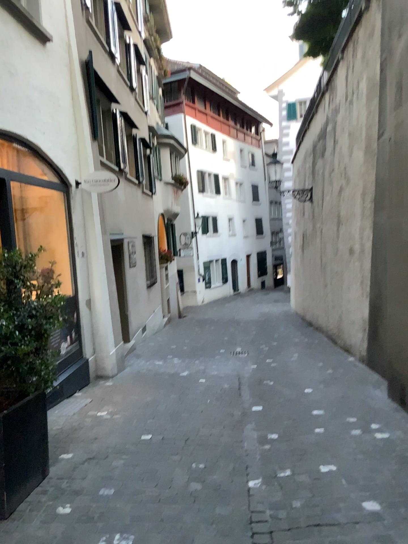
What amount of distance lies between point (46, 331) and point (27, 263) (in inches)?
18.3

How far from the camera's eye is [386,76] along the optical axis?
14.8 ft

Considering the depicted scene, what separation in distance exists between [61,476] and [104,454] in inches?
16.4

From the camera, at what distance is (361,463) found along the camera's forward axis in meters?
3.13

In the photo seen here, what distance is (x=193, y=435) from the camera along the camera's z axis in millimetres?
3844

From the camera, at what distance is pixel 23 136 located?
4504 mm

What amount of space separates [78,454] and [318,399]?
2.49m

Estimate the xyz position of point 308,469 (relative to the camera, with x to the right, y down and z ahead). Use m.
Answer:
(0.72, 1.39, 3.08)

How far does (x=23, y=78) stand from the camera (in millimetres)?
4582

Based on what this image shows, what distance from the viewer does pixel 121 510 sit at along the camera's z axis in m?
2.66

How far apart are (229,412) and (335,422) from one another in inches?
40.5

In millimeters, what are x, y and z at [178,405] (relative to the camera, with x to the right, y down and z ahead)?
(-257, 1463, 4715)

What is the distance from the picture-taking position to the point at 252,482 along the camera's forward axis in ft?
9.63

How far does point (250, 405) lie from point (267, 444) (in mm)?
1041

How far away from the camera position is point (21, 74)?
4.55 metres

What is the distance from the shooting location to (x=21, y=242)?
4.43 m

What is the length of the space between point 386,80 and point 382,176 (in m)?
0.94

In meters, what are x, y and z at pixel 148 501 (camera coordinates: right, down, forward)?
(-0.33, 1.44, 2.75)
